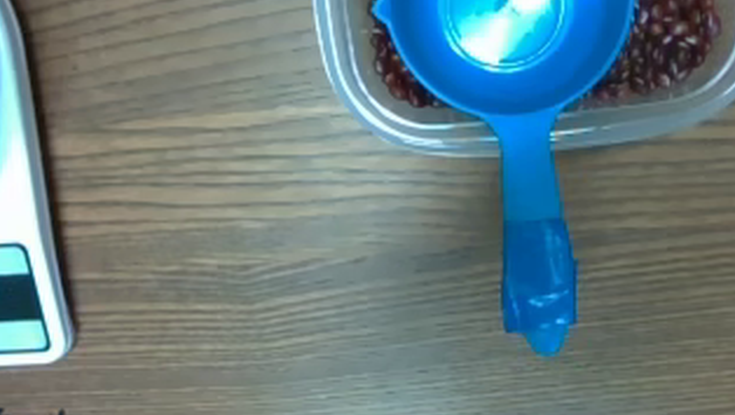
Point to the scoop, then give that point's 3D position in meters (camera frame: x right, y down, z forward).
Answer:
[511,5], at (0.057, -0.079, 0.294)

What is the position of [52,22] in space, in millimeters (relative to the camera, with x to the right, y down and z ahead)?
(-145, -86, 364)

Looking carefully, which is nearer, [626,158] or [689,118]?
[689,118]

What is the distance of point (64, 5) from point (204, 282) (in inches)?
5.68

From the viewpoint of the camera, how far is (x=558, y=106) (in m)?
0.26

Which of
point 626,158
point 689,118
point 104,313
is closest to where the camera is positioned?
point 689,118

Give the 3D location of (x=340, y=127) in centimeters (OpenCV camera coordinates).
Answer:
(-1.2, -3.7, 35.2)

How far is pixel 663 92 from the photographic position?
0.27 meters

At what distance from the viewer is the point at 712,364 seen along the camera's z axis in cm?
34.4

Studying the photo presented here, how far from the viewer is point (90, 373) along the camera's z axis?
394mm

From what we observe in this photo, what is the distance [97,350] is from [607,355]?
0.25m

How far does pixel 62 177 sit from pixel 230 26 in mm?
110

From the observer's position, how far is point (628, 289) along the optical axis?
1.129ft

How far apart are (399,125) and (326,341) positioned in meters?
0.14

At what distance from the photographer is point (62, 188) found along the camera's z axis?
1.241ft

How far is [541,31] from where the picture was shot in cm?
29.2

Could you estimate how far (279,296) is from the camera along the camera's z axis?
1.220 feet

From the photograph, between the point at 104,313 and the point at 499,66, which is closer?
the point at 499,66
